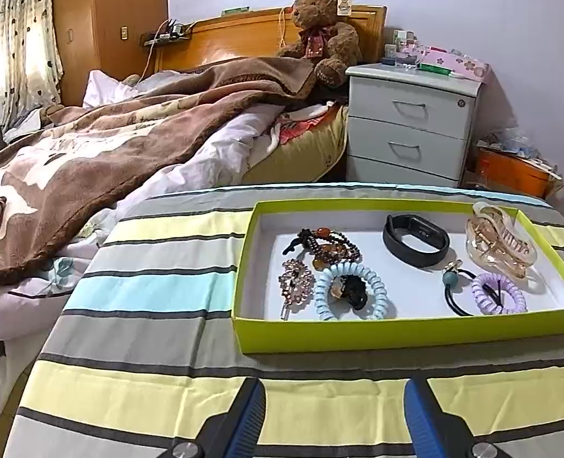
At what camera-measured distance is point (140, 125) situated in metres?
1.09

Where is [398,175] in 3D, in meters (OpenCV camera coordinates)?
(0.376, -0.186, 1.065)

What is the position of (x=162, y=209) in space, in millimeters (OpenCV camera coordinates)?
(-147, -28, 402)

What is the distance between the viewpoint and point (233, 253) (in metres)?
0.31

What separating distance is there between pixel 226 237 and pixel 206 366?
0.494ft

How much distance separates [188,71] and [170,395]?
1952 millimetres

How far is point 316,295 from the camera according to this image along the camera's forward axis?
234 mm

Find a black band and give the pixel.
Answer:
(415, 238)

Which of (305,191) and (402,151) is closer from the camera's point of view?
(305,191)

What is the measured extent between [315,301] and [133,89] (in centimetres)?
174.3

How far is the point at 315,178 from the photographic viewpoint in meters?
1.05

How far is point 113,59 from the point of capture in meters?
1.72

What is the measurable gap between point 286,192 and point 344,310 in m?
0.20

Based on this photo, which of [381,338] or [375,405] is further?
[381,338]

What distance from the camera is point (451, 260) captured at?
279mm

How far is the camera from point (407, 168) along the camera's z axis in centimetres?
103.8

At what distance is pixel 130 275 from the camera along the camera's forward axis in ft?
0.98

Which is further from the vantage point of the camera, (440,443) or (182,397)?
(182,397)
